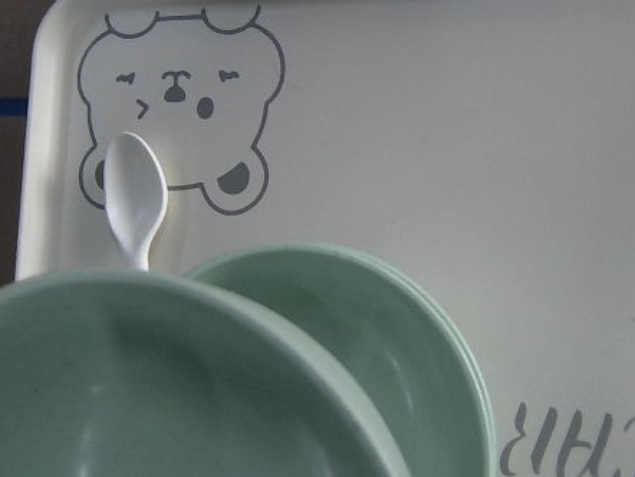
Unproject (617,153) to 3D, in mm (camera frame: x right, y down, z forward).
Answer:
(120, -34, 256)

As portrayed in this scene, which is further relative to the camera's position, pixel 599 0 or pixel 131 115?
pixel 131 115

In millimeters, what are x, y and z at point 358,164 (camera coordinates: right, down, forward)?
(18, -33, 292)

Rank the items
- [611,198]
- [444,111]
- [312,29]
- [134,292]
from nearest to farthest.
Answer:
[134,292] < [611,198] < [444,111] < [312,29]

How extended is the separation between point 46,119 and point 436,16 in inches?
7.96

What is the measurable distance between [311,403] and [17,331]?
3.31 inches

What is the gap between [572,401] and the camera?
262mm

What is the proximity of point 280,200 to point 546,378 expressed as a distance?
0.450 feet

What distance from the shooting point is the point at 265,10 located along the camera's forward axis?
30.7cm

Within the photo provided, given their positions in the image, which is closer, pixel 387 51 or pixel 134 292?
pixel 134 292

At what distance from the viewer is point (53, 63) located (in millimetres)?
342

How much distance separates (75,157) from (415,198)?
0.176 meters

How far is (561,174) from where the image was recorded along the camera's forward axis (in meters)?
0.263

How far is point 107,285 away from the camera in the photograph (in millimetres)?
186

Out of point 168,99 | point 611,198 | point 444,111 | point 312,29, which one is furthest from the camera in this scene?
point 168,99

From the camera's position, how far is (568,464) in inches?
10.33

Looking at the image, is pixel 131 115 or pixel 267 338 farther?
pixel 131 115

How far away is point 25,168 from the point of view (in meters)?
0.341

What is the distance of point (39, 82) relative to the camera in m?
0.341

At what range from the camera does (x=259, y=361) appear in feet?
0.641

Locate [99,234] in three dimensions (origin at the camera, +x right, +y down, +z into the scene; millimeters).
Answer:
(-107, -2, 336)

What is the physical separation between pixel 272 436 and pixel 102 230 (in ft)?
0.582

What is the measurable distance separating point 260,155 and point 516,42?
124 millimetres
